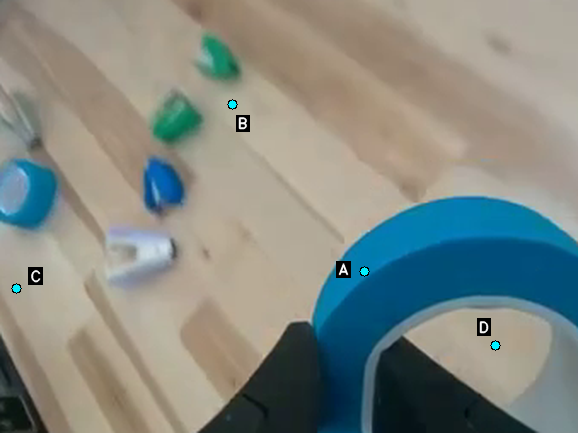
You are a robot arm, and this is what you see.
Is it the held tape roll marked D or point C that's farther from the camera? Farther: point C
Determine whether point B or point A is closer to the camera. I'd say point A.
